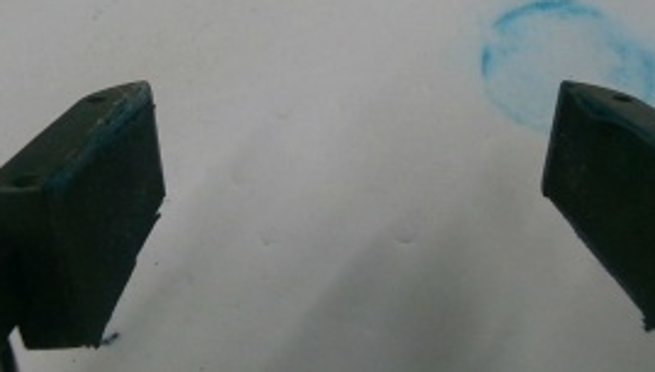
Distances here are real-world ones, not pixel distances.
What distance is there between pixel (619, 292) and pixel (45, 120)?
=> about 177 mm
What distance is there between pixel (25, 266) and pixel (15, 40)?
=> about 167 mm
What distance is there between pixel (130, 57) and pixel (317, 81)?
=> about 72 mm
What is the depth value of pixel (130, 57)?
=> about 183 mm
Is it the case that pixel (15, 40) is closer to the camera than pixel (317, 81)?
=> no
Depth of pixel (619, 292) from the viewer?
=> about 117 mm
